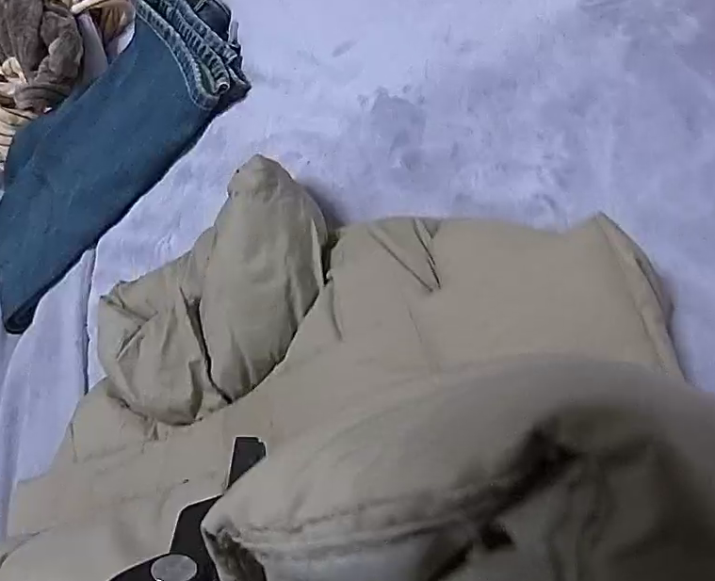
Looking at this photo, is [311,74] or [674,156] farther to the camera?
[311,74]

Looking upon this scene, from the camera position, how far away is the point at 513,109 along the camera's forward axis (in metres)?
0.350

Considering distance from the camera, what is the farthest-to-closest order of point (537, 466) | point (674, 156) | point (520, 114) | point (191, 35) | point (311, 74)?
1. point (191, 35)
2. point (311, 74)
3. point (520, 114)
4. point (674, 156)
5. point (537, 466)

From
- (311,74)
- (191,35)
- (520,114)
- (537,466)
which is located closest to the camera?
(537,466)

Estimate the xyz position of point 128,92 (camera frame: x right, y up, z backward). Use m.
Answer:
(-0.261, 0.234, -0.605)

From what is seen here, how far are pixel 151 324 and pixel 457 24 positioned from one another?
325mm

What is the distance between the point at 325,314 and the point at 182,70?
378 mm

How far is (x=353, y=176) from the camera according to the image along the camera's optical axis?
404mm

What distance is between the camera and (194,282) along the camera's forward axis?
0.393 meters

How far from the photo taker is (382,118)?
40.3 centimetres

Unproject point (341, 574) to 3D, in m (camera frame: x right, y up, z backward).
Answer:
(-0.001, -0.033, -0.062)

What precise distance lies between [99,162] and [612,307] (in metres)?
0.572

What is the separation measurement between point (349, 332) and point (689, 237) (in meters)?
0.192

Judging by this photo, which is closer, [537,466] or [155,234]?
[537,466]

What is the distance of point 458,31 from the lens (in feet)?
1.309

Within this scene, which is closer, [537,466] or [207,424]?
[537,466]

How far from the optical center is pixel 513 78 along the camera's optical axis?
0.357 metres

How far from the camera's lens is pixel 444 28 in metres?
0.408

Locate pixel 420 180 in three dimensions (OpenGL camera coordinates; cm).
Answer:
(4.2, 7.2, -37.1)

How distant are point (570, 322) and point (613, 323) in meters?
0.020

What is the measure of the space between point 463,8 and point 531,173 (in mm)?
169

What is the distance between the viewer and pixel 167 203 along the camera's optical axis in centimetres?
53.7

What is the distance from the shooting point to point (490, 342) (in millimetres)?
256
